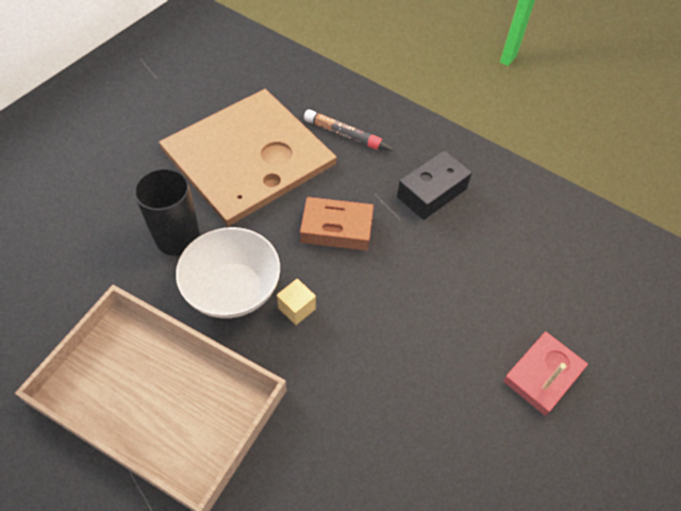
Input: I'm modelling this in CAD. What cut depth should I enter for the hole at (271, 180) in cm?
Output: roughly 1.1 cm
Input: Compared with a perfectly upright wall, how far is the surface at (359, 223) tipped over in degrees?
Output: roughly 90 degrees
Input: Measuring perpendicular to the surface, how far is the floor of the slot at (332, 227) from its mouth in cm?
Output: roughly 0.7 cm
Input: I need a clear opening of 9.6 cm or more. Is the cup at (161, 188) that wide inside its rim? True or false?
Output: false
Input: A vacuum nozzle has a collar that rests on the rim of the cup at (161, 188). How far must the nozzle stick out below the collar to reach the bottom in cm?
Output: roughly 8.3 cm
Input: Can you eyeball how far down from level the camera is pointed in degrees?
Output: roughly 56 degrees
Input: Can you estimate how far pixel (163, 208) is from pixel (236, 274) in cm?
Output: roughly 11.2 cm
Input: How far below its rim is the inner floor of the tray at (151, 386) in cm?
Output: roughly 2.1 cm
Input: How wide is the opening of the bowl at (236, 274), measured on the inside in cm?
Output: roughly 10.0 cm
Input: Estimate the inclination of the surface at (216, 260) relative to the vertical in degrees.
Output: roughly 45 degrees
